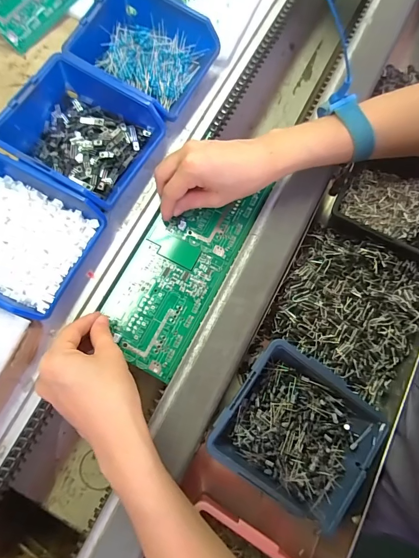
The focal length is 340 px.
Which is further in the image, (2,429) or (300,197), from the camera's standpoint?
(300,197)

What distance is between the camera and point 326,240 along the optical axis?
390mm

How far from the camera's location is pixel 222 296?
33.9 cm

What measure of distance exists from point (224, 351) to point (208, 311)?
1.65 inches

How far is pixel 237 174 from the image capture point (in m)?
0.299

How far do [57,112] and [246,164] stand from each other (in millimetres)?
217

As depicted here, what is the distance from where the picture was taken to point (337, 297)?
371 mm

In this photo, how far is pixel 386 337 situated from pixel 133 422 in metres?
0.268

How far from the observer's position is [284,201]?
1.186 ft

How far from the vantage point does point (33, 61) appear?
0.395 metres

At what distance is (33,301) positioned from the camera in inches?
11.82

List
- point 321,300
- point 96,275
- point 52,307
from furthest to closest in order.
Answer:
point 321,300
point 96,275
point 52,307

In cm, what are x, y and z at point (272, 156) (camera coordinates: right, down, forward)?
(5.6, -11.1, 30.3)

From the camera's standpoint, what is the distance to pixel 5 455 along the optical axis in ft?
0.989

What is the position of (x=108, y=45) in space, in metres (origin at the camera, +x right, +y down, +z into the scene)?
(-0.110, -0.256, 0.358)

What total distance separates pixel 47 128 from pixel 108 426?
31.1 cm

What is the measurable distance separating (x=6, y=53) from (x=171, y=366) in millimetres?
418

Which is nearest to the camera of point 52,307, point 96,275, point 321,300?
point 52,307

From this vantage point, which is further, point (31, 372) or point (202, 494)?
point (202, 494)

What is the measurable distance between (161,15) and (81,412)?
1.340ft

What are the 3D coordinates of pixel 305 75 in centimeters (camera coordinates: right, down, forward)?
(15.2, -32.5, 53.1)

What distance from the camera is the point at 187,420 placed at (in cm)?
31.2
